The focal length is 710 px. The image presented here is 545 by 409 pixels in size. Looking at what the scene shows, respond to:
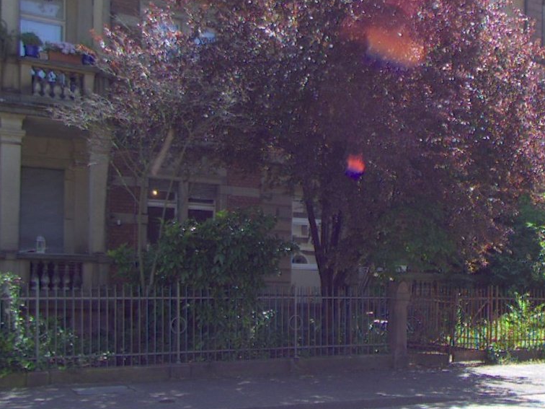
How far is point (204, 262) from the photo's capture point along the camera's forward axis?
11376 millimetres

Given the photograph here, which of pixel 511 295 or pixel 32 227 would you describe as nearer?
pixel 32 227

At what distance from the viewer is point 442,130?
39.8 feet

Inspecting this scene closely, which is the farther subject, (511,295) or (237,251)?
(511,295)

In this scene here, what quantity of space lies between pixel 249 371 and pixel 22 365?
348cm

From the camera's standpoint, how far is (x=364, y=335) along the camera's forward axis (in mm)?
12870

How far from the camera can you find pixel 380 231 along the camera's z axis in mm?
13096

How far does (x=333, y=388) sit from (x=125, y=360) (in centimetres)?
321

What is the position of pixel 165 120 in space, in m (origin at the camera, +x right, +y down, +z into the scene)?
(-1.69, -1.27, 11.68)

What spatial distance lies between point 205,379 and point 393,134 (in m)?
4.56

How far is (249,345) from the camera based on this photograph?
11613mm

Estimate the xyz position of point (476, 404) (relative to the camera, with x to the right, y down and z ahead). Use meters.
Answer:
(2.81, 2.62, 9.37)

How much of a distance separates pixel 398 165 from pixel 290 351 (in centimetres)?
373

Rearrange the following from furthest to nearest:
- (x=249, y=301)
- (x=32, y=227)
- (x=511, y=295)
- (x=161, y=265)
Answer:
(x=511, y=295) > (x=32, y=227) > (x=249, y=301) > (x=161, y=265)

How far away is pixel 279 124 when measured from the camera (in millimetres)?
10780

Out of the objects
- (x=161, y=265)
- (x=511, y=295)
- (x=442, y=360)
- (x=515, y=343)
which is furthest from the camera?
(x=511, y=295)

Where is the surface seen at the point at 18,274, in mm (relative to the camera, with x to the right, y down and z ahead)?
(-4848, 1316, 13867)

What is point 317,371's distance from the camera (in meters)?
11.8

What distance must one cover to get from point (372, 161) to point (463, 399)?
3814 mm

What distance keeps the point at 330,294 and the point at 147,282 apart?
4.39 m

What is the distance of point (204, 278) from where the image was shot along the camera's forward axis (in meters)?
11.3

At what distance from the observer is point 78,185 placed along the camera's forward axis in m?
16.3

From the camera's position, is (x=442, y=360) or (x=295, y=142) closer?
(x=295, y=142)
